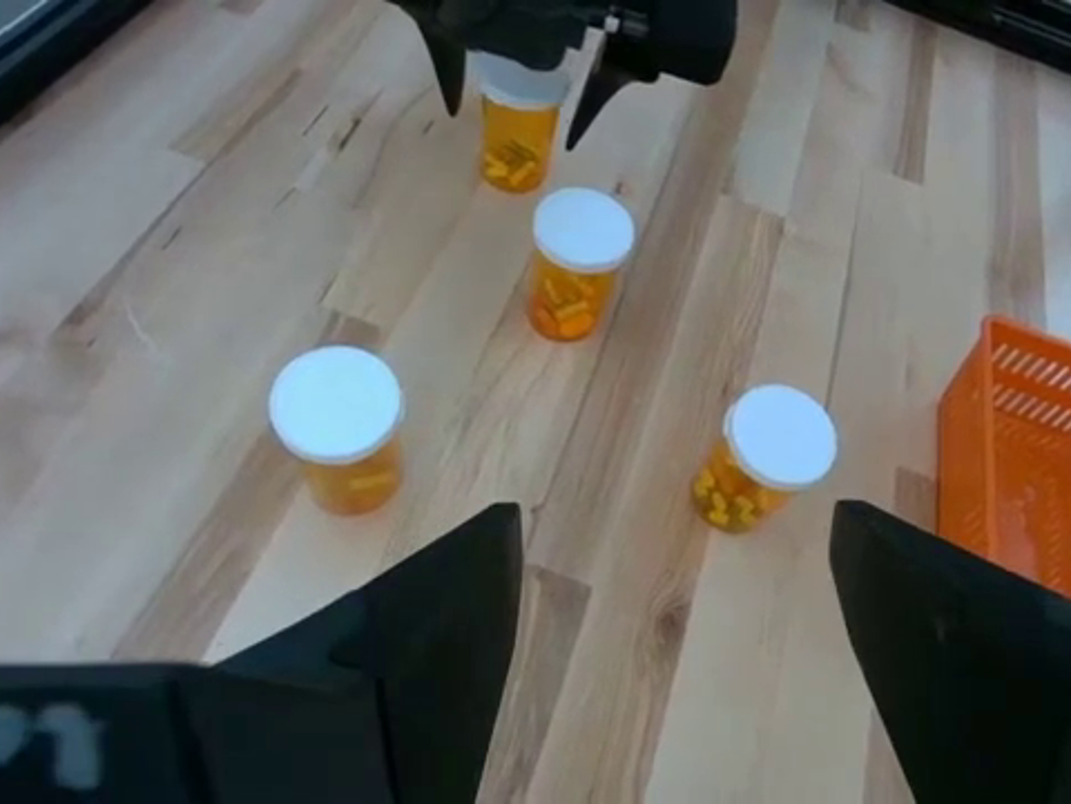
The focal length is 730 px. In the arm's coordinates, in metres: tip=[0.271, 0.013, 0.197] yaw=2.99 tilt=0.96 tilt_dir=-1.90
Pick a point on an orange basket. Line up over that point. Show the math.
Orange basket: at (1060, 479)
Going straight down, the gripper lands at: (524, 747)
Error right in the image ~ 0.282 m
Error up in the image ~ 0.140 m
Image right, in the arm's axes = (cos(yaw), sin(yaw)) = (cos(2.99), sin(2.99)) = (-0.989, 0.151)
Image up, in the arm's axes = (-sin(yaw), cos(yaw)) = (-0.151, -0.989)
Move = error right * image right + error up * image up = 0.282 * (-0.989, 0.151) + 0.140 * (-0.151, -0.989) = (-0.300, -0.096) m
Target = tip + move = (0.271, 0.013) + (-0.300, -0.096) = (-0.029, -0.083) m
Distance to move = sqrt((-0.300)**2 + (-0.096)**2) = 0.315 m
Lined up to begin with (within 0.02 m)? 0.315 >= 0.02, so no
